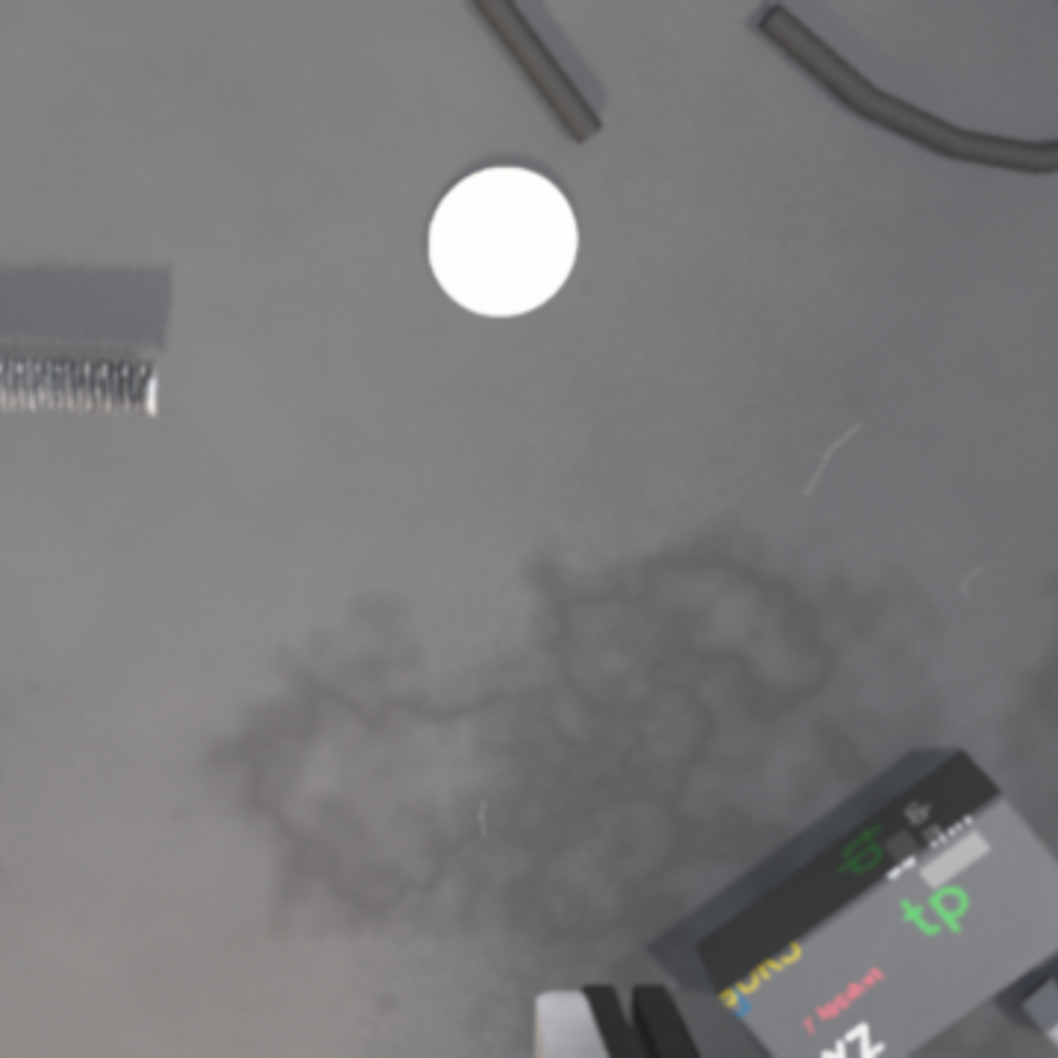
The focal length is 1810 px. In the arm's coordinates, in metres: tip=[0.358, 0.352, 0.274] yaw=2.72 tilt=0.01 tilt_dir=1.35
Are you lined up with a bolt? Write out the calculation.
Bolt: pixel (13, 383)
Going straight down, the gripper lands at: (388, 373)
Gap right in the image ≈ -0.063 m
Gap up in the image ≈ 0.001 m
Image right, in the arm's axes = (cos(yaw), sin(yaw)) = (cos(2.72), sin(2.72)) = (-0.912, 0.409)
Image up, in the arm's axes = (-sin(yaw), cos(yaw)) = (-0.409, -0.912)
Move = gap right × image right + gap up × image up = -0.063 × (-0.912, 0.409) + 0.001 × (-0.409, -0.912) = (0.057, -0.027) m
New position = tip + move = (0.358, 0.352) + (0.057, -0.027) = (0.415, 0.325) m
Length of the move = √(0.057² + (-0.027)²) = 0.063 m
Lined up (within 0.02 m)? 0.063 ≥ 0.02, so no
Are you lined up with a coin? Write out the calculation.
Coin: pixel (501, 242)
Going straight down, the gripper lands at: (388, 373)
Gap right in the image ≈ 0.019 m
Gap up in the image ≈ 0.024 m
Image right, in the arm's axes = (cos(yaw), sin(yaw)) = (cos(2.72), sin(2.72)) = (-0.912, 0.409)
Image up, in the arm's axes = (-sin(yaw), cos(yaw)) = (-0.409, -0.912)
Move = gap right × image right + gap up × image up = 0.019 × (-0.912, 0.409) + 0.024 × (-0.409, -0.912) = (-0.027, -0.014) m
New position = tip + move = (0.358, 0.352) + (-0.027, -0.014) = (0.331, 0.338) m
Length of the move = √((-0.027)² + (-0.014)²) = 0.030 m
Lined up (within 0.02 m)? 0.030 ≥ 0.02, so no
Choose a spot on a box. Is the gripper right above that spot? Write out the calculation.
Box: pixel (897, 924)
Going straight down, the gripper lands at: (388, 373)
Gap right in the image ≈ 0.092 m
Gap up in the image ≈ -0.096 m
Image right, in the arm's axes = (cos(yaw), sin(yaw)) = (cos(2.72), sin(2.72)) = (-0.912, 0.409)
Image up, in the arm's axes = (-sin(yaw), cos(yaw)) = (-0.409, -0.912)
Move = gap right × image right + gap up × image up = 0.092 × (-0.912, 0.409) + (-0.096) × (-0.409, -0.912) = (-0.045, 0.125) m
New position = tip + move = (0.358, 0.352) + (-0.045, 0.125) = (0.313, 0.477) m
Length of the move = √((-0.045)² + 0.125²) = 0.133 m
Lined up (within 0.02 m)? 0.133 ≥ 0.02, so no
